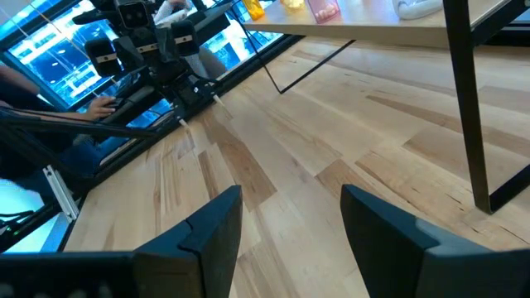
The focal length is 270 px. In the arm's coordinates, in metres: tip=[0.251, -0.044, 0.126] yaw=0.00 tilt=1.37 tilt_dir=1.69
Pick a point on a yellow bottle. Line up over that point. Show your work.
Yellow bottle: pixel (257, 12)
Spot straight below the gripper: below the picture
Error right in the picture ≈ -0.019 m
Error up in the picture ≈ 0.389 m
Picture right, in the arm's axes = (cos(yaw), sin(yaw)) = (cos(0.00), sin(0.00)) = (1.000, 0.000)
Picture up, in the arm's axes = (-sin(yaw), cos(yaw)) = (0.000, 1.000)
Move = error right × picture right + error up × picture up = -0.019 × (1.000, 0.000) + 0.389 × (0.000, 1.000) = (-0.019, 0.389) m
Goal = tip + move = (0.251, -0.044) + (-0.019, 0.389) = (0.232, 0.345) m
Distance to move = √((-0.019)² + 0.389²) = 0.389 m
Lined up already (within 0.02 m)? 0.389 ≥ 0.02, so no
